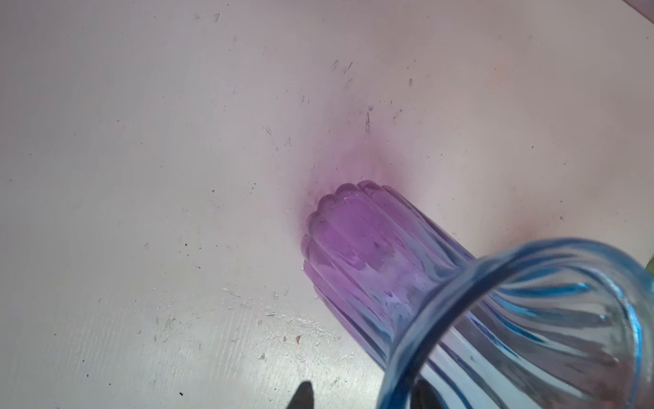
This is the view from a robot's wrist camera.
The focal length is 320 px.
Operator: which of the surface at (303, 262) and the surface at (395, 408) does the camera see from farther away
Robot: surface at (303, 262)
Operator: which of the surface at (530, 195) and the surface at (187, 81) does the camera see from farther away
Robot: surface at (530, 195)
Operator: Measure the surface at (187, 81) to the surface at (268, 188), straight line. In cm, please. Digits only.
Robot: 9.7
